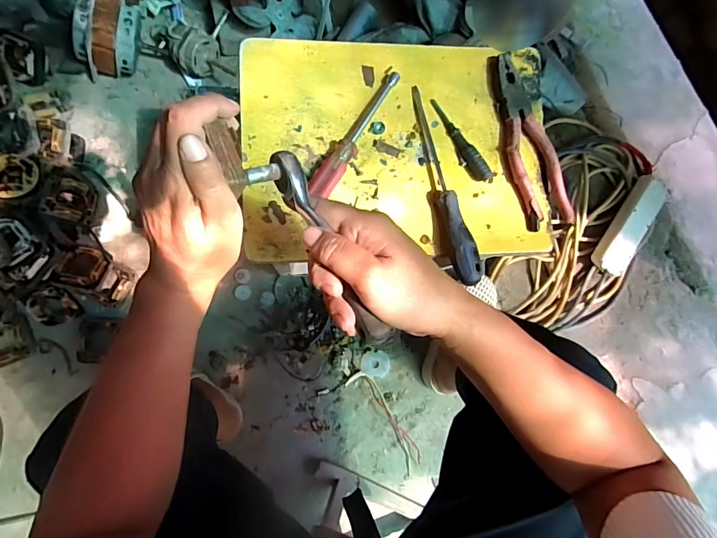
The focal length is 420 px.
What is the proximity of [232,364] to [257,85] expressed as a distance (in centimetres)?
56.0

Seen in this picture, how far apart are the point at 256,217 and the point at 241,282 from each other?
0.433 m

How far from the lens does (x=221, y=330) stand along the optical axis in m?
0.825

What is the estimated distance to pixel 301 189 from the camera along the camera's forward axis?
0.296 metres

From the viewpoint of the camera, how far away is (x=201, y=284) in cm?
31.0

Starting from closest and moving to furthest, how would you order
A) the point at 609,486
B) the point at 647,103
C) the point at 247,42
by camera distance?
the point at 609,486, the point at 247,42, the point at 647,103

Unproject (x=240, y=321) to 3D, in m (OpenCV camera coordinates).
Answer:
(-0.232, 0.104, 0.829)

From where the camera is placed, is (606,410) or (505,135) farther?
(505,135)

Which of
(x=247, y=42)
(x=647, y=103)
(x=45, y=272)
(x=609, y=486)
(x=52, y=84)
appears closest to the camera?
(x=609, y=486)

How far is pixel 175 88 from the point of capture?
85.9cm

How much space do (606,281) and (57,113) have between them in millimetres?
1153

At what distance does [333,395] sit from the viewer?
837mm

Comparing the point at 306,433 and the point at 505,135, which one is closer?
the point at 505,135

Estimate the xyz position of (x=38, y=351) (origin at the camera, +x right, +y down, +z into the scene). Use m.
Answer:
(-0.591, 0.152, 0.777)

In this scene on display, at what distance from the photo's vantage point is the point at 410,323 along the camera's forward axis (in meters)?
0.270

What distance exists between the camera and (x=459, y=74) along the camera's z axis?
46.8cm

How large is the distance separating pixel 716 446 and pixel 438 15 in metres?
1.079

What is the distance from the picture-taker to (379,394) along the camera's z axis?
84.2cm

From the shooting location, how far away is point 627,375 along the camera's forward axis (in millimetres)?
922

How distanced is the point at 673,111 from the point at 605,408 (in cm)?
105.6

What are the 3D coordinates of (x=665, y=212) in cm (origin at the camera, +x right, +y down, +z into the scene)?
(70.5, -13.0, 96.7)

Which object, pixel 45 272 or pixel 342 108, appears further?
pixel 45 272

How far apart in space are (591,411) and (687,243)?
3.047 feet
